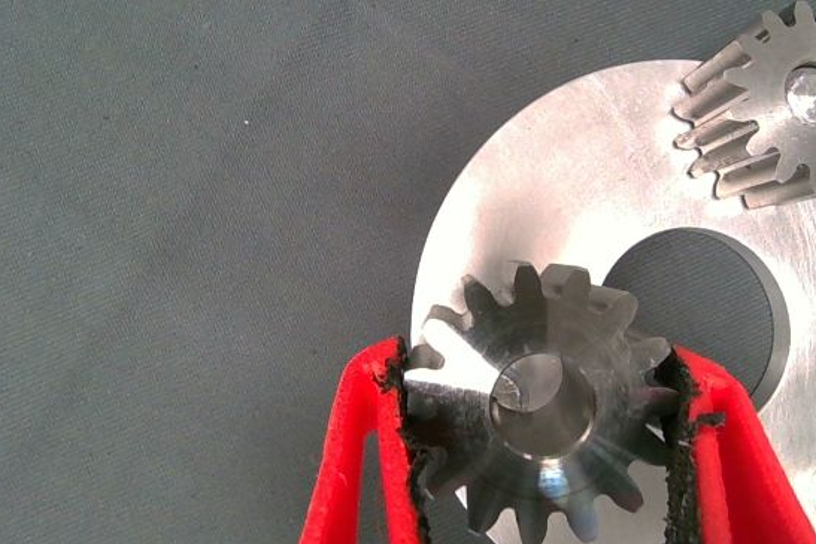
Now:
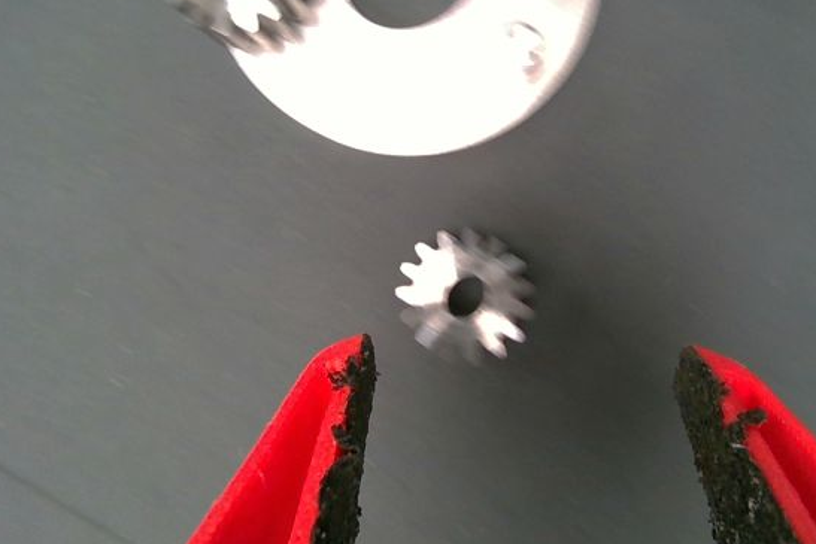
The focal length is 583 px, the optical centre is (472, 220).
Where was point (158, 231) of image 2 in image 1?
out of view
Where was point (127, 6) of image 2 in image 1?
[250, 407]
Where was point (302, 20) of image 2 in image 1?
hidden
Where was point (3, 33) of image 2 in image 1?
[43, 456]
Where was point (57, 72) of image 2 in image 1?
[130, 519]
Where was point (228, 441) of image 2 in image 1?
out of view
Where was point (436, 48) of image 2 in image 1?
hidden
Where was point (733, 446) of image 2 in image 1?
on the gripper
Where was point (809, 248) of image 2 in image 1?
out of view
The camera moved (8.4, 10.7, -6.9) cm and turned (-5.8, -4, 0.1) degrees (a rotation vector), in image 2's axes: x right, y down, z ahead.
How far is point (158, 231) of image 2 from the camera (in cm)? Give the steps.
Match in image 1: out of view, so can't triangulate
Estimated depth ~ 20.6 cm
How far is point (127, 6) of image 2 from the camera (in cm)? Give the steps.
Match in image 1: (250, 407)
Lens distortion: small
Without the rotation = (250, 407) rotated by (5.8, 4, -0.1) degrees = (301, 341)
Shift in y = 341 - 6 = 335 px
Pixels from centre = 341 - 220 = 121 px
Depth = (focal length * move down - pixels from centre * move ahead) / shift = (583 * 10.7 - 121 * (-6.9)) / 335 = (6238.1 - (-834.9)) / 335 = 7073 / 335 = 21.1 cm
